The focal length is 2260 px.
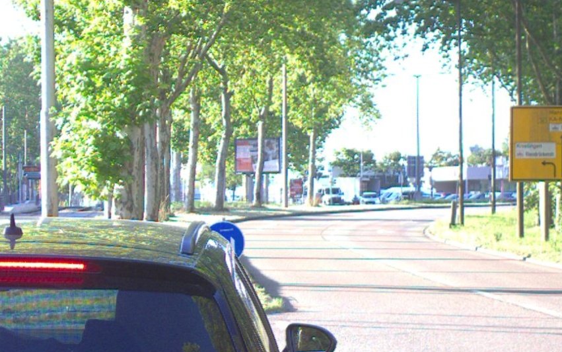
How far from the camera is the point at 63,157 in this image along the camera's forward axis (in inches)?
1706

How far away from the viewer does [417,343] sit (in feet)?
79.3

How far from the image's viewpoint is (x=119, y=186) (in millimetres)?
41852

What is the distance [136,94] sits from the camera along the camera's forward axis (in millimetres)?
41931

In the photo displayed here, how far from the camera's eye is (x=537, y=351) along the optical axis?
2304 centimetres

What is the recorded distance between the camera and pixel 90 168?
41.4m

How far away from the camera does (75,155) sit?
4145 centimetres

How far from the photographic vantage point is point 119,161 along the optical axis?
41170 millimetres

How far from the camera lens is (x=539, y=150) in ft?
225
